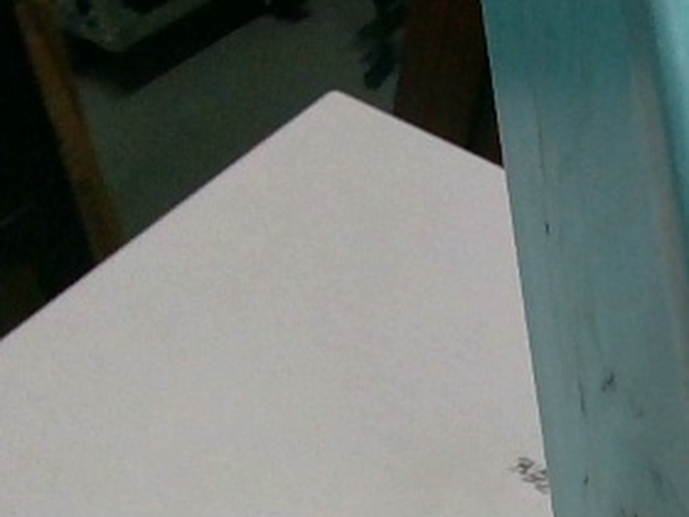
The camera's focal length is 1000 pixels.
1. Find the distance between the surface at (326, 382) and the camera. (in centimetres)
48.0
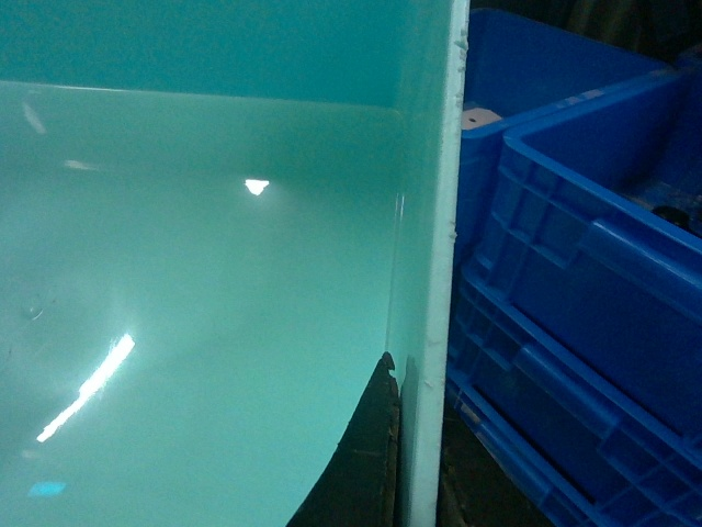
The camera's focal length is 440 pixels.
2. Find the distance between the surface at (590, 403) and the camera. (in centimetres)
40.1
